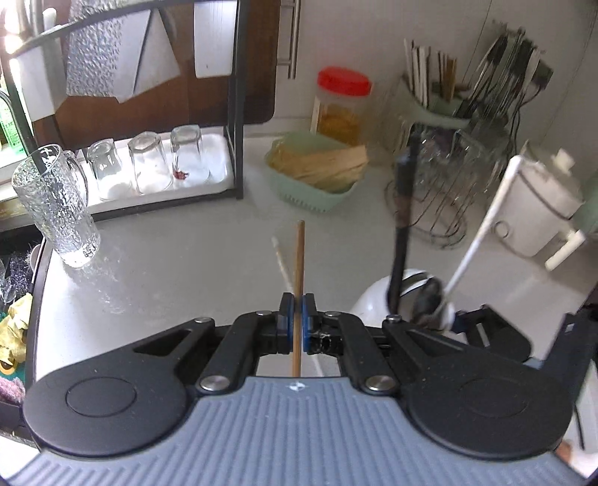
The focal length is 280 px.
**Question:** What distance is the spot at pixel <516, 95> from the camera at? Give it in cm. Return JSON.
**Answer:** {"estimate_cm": 43.6}

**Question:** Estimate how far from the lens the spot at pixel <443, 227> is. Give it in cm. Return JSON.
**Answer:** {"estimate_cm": 44.8}

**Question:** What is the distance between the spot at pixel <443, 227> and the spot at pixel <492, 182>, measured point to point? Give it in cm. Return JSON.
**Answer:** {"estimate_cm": 14.8}

